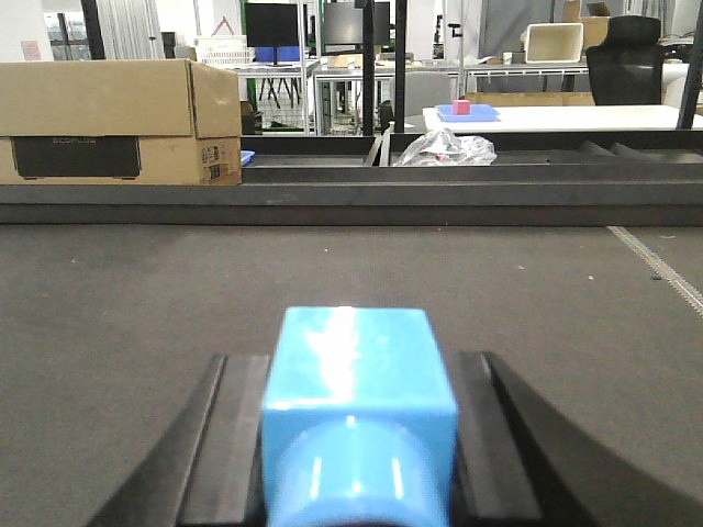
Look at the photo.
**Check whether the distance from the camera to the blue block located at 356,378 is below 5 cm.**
No.

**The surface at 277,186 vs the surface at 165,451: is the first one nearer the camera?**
No.

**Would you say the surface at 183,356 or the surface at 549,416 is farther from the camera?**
surface at 183,356

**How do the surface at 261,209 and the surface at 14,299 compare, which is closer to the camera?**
surface at 14,299

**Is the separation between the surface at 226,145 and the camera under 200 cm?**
Yes.

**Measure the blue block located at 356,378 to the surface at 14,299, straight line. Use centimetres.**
80.8

